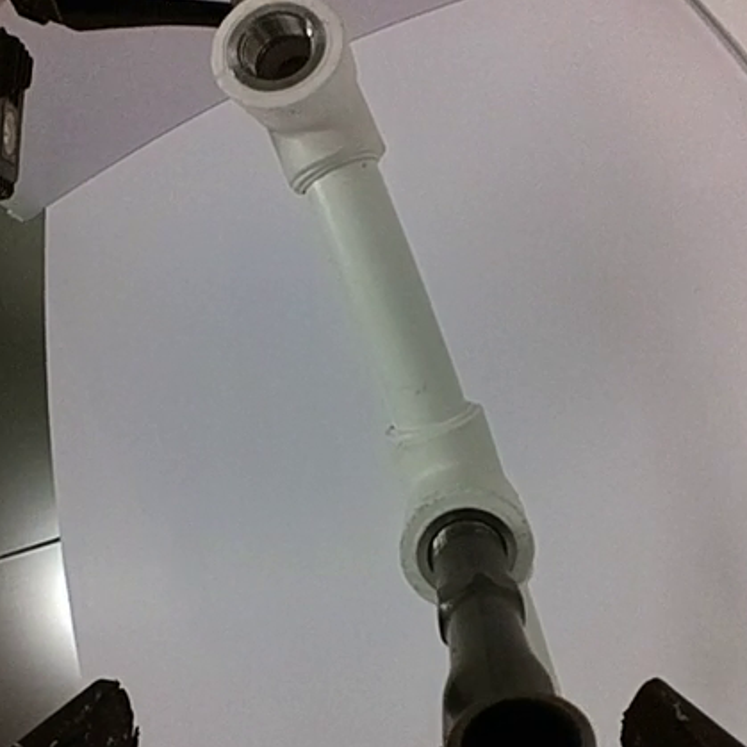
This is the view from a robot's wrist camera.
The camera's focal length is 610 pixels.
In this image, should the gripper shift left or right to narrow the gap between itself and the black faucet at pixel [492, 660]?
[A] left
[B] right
[B] right
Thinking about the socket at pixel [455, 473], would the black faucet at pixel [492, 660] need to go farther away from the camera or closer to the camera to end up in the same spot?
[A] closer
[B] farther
[B] farther
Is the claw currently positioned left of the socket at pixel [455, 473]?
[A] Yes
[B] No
[A] Yes
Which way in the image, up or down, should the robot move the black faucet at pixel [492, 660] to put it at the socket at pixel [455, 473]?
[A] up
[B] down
[A] up
